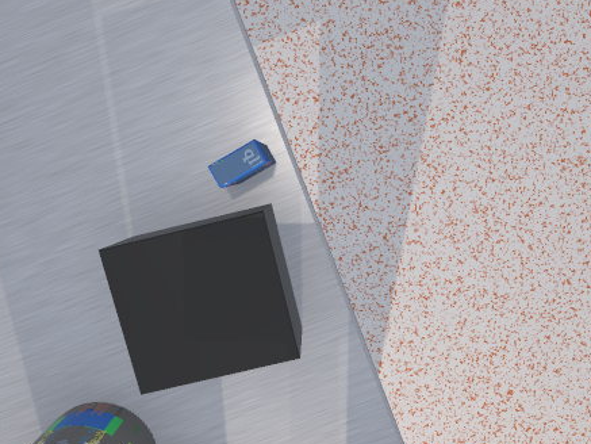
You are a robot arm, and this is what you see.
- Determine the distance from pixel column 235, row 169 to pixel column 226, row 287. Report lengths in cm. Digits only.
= 6
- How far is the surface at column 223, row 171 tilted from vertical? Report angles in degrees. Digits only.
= 90
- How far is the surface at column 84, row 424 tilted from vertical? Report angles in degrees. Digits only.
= 0
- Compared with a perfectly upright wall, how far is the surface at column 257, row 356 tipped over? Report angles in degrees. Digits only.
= 90
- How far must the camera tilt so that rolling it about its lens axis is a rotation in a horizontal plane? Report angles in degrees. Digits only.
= 6
